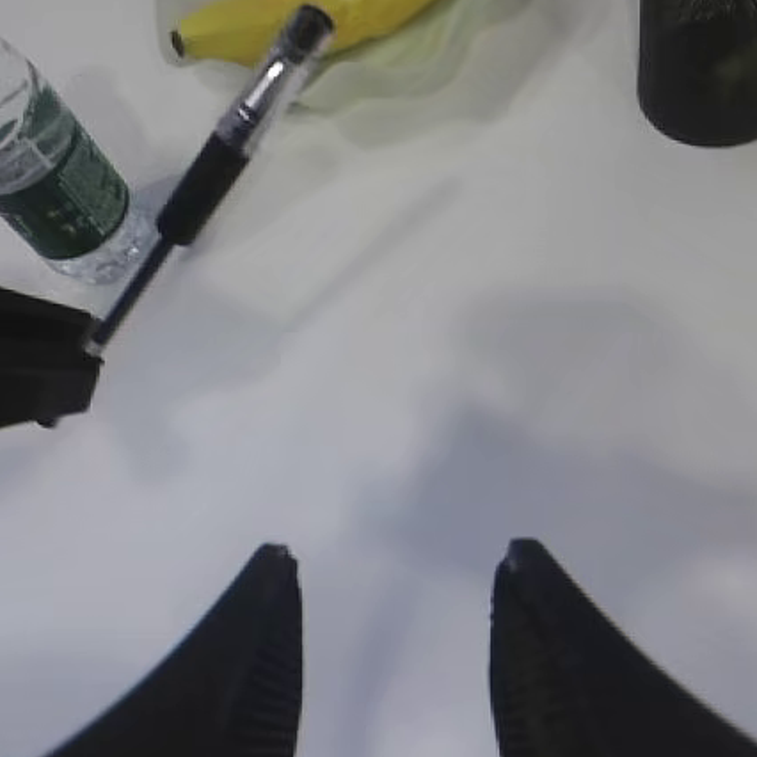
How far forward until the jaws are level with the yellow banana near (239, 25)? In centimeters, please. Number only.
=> 41.4
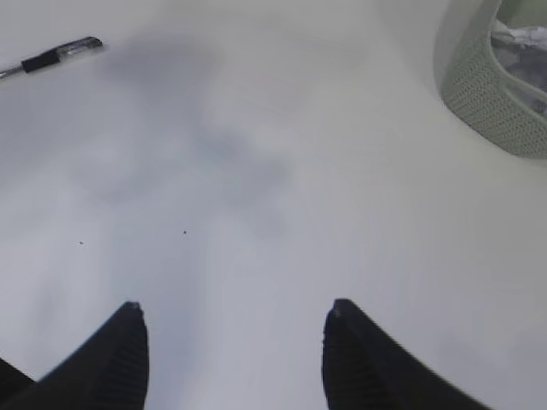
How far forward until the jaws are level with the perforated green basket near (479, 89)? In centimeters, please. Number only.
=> 30.2
